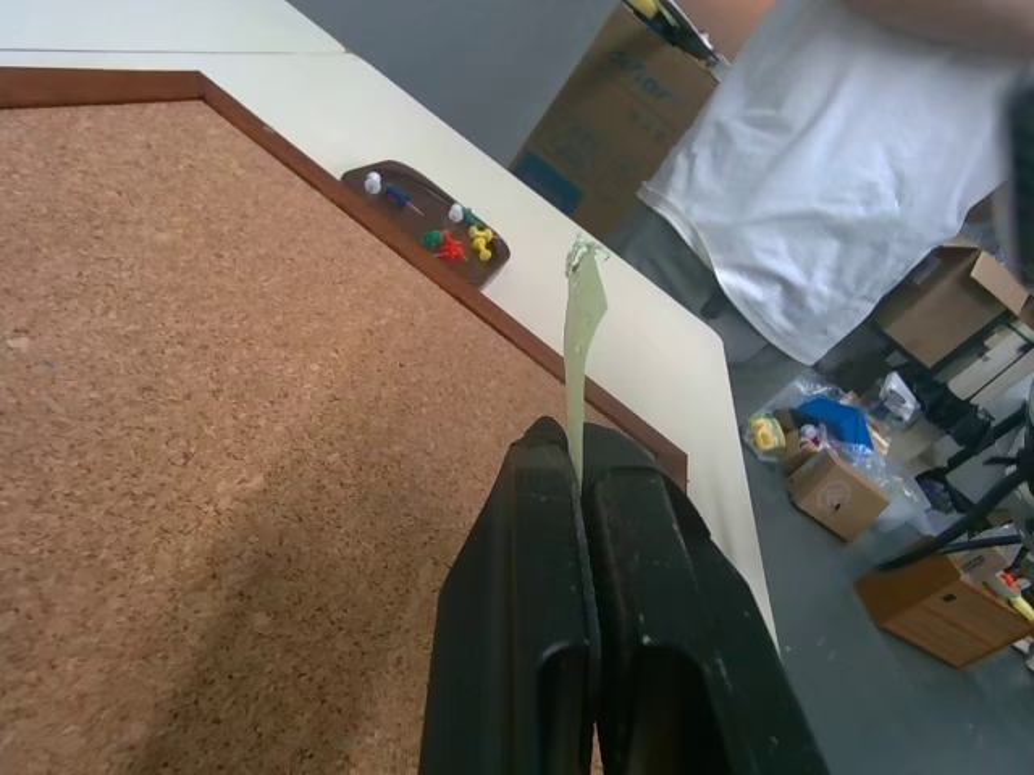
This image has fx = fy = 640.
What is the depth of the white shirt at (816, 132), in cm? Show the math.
Physical size ≈ 30.6 cm
Endpoints: (735, 63), (942, 241)
Size in the image = √((942 − 735)² + (241 − 63)²) = 273 px
Distance from the camera = focal length × physical size ÷ size in the image = 640 × 30.6 ÷ 273 = 71.7 cm
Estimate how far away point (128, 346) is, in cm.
16.4
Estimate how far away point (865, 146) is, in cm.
64.6
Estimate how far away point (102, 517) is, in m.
0.130
